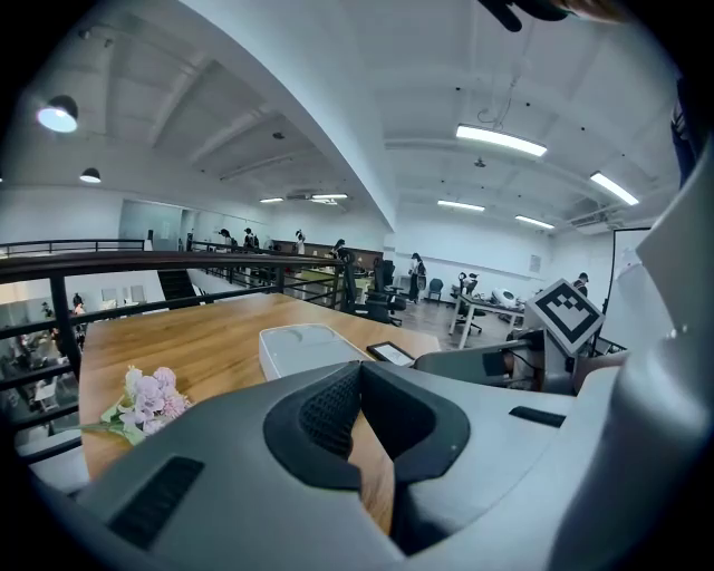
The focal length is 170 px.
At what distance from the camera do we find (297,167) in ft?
12.583

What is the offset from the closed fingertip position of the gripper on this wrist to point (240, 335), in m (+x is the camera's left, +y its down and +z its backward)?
(0.420, 0.122, -0.385)

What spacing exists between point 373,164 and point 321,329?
3.010 metres

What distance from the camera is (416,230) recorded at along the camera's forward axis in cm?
535.5

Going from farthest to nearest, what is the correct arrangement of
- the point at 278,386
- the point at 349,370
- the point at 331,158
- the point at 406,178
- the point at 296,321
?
the point at 406,178 → the point at 331,158 → the point at 296,321 → the point at 349,370 → the point at 278,386

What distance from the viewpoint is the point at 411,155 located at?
10.165 ft

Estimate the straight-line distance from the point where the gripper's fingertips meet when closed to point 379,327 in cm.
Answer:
72.9

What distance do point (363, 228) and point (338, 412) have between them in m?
5.894

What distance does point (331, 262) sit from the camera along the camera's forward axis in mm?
1976

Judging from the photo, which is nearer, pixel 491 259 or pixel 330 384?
pixel 330 384

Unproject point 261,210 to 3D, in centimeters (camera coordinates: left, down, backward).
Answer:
(368.3, -274.9, -545.8)

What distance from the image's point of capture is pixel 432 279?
17.528 ft

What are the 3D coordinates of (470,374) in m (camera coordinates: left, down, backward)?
(-0.093, 0.077, -0.119)

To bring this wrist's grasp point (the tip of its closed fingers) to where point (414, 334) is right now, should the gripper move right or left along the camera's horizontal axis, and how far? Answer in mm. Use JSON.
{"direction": "right", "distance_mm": 254}

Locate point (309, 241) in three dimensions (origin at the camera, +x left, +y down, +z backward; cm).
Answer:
(188.6, -157.3, -597.0)

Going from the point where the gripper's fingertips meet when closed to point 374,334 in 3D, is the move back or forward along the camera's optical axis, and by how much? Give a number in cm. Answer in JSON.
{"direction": "forward", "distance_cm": 61.6}

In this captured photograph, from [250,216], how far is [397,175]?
5145mm

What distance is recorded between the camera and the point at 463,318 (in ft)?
10.710

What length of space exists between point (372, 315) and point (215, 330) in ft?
5.600

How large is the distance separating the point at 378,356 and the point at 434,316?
3851 mm

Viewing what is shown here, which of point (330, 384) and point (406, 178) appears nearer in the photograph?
point (330, 384)

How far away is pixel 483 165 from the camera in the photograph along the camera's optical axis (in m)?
2.100

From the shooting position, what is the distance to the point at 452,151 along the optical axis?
258.5 cm

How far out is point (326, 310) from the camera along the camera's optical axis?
0.936 metres

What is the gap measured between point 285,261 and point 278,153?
376.8cm

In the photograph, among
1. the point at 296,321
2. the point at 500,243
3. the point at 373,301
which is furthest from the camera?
the point at 500,243
